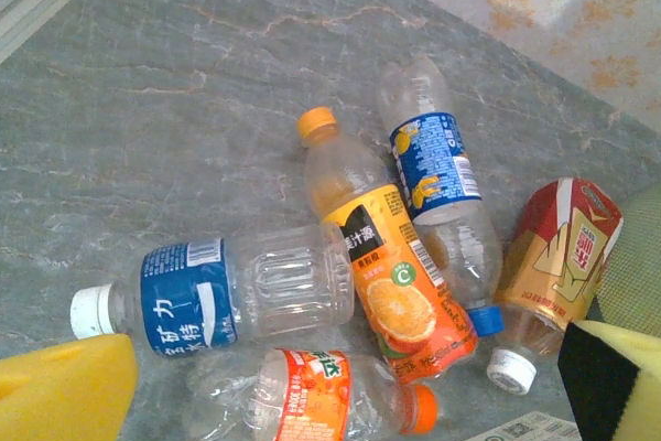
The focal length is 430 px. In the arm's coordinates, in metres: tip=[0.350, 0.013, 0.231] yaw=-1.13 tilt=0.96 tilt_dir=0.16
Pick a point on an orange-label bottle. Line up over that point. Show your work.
Orange-label bottle: pixel (315, 411)
Spot straight below the gripper: (239, 376)
Gap right in the image ≈ 0.043 m
Gap up in the image ≈ -0.018 m
Image right, in the arm's axes = (cos(yaw), sin(yaw)) = (cos(-1.13), sin(-1.13)) = (0.427, -0.904)
Image up, in the arm's axes = (-sin(yaw), cos(yaw)) = (0.904, 0.427)
Move = gap right · image right + gap up · image up = 0.043 · (0.427, -0.904) + (-0.018) · (0.904, 0.427) = (0.002, -0.047) m
Target = tip + move = (0.350, 0.013) + (0.002, -0.047) = (0.352, -0.034) m
Length of the move = √(0.002² + (-0.047)²) = 0.047 m
Lined up to begin with (within 0.02 m)? 0.047 ≥ 0.02, so no
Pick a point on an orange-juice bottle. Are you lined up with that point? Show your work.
Orange-juice bottle: pixel (425, 332)
Spot straight below the gripper: (239, 376)
Gap right in the image ≈ 0.113 m
Gap up in the image ≈ 0.025 m
Image right, in the arm's axes = (cos(yaw), sin(yaw)) = (cos(-1.13), sin(-1.13)) = (0.427, -0.904)
Image up, in the arm's axes = (-sin(yaw), cos(yaw)) = (0.904, 0.427)
Move = gap right · image right + gap up · image up = 0.113 · (0.427, -0.904) + 0.025 · (0.904, 0.427) = (0.071, -0.091) m
Target = tip + move = (0.350, 0.013) + (0.071, -0.091) = (0.421, -0.078) m
Length of the move = √(0.071² + (-0.091)²) = 0.115 m
Lined up (within 0.02 m)? 0.115 ≥ 0.02, so no
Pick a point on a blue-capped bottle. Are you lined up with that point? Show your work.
Blue-capped bottle: pixel (450, 216)
Spot straight below the gripper: (239, 376)
Gap right in the image ≈ 0.144 m
Gap up in the image ≈ 0.110 m
Image right, in the arm's axes = (cos(yaw), sin(yaw)) = (cos(-1.13), sin(-1.13)) = (0.427, -0.904)
Image up, in the arm's axes = (-sin(yaw), cos(yaw)) = (0.904, 0.427)
Move = gap right · image right + gap up · image up = 0.144 · (0.427, -0.904) + 0.110 · (0.904, 0.427) = (0.161, -0.083) m
Target = tip + move = (0.350, 0.013) + (0.161, -0.083) = (0.511, -0.070) m
Length of the move = √(0.161² + (-0.083)²) = 0.181 m
Lined up (within 0.02 m)? 0.181 ≥ 0.02, so no
